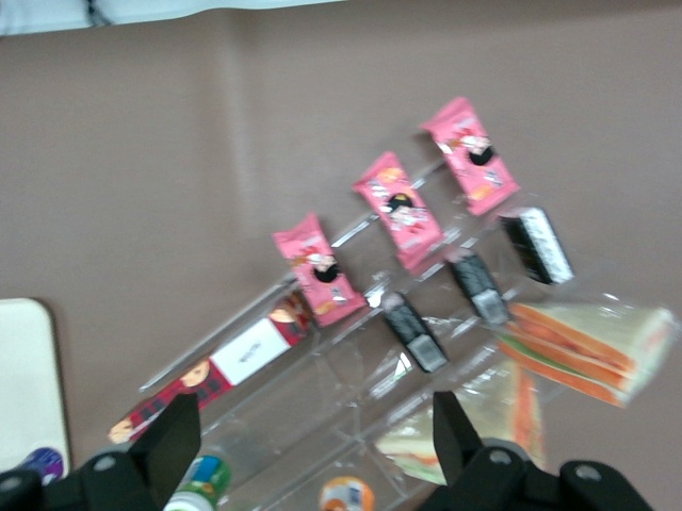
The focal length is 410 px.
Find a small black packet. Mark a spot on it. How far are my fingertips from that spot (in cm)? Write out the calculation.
Where the fingertips would meet: at (319, 397), depth ≈ 15.5 cm
Small black packet: at (403, 319), depth ≈ 38.8 cm
Forward = object depth − fingertip depth = 38.8 − 15.5 = 23.3 cm
Right of the fingertips ≈ 6.4 cm
Down from the fingertips ≈ 0.7 cm
Distance = √(forward² + right² + down²) = √(23.3² + 6.4² + 0.7²) = 24.2 cm
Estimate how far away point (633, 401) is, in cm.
53.3
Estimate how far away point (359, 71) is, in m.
0.510
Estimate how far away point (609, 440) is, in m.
0.538
